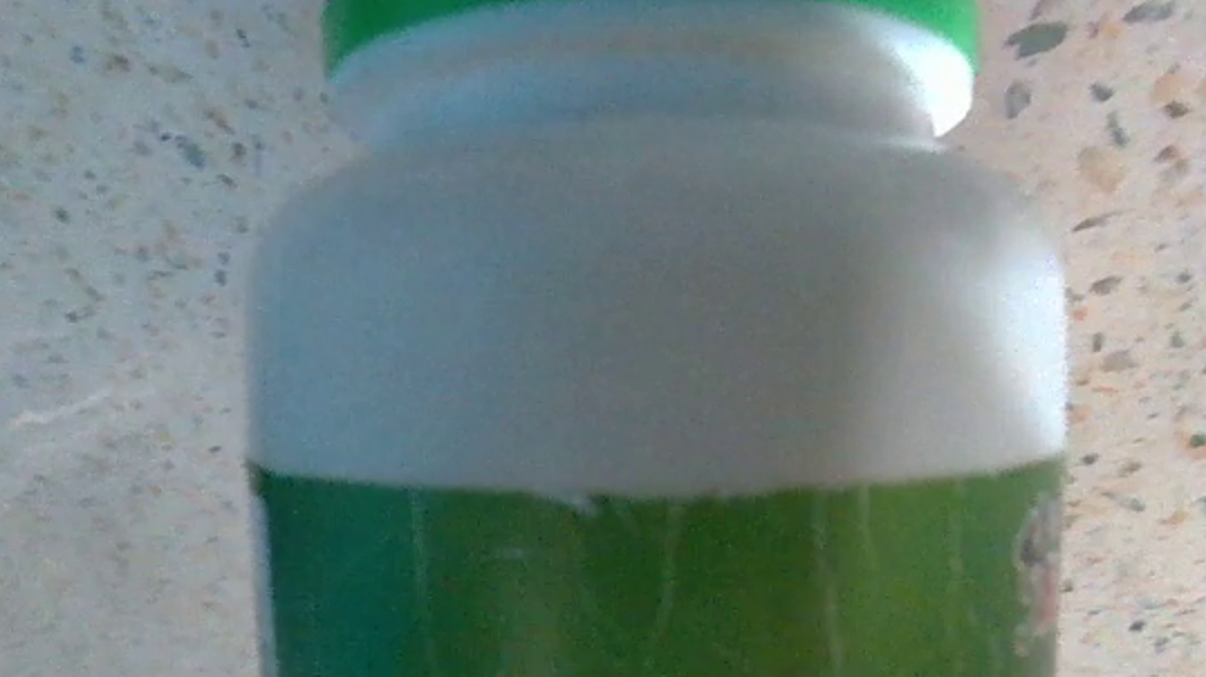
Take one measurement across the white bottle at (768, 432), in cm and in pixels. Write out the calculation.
Physical size: about 4.9 cm
Opposite edges: (252, 432), (1063, 432)
Size in the image = 1063 - 252 = 811 px
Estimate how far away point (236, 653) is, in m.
0.24
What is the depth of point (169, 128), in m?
0.13
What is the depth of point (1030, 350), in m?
0.05
